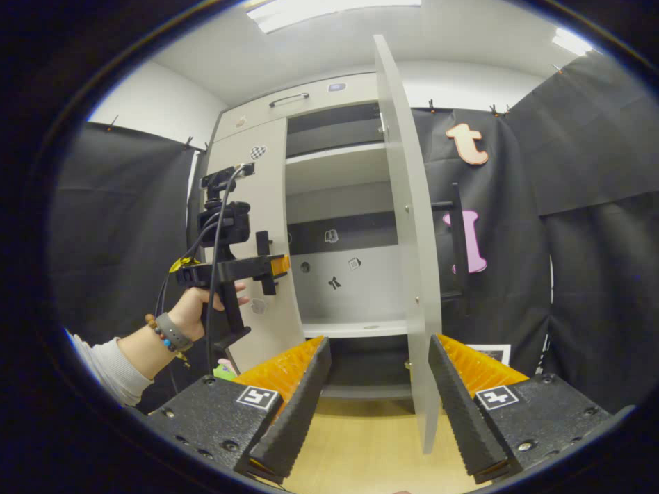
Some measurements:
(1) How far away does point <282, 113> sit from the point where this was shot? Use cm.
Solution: about 48.5 cm
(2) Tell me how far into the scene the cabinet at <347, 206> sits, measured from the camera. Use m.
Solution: about 0.711 m
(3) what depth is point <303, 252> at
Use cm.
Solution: about 77.4 cm
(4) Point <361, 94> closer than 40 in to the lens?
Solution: yes
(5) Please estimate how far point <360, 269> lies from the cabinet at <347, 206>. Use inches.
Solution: about 9.4 in
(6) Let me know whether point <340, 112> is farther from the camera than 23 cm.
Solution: yes
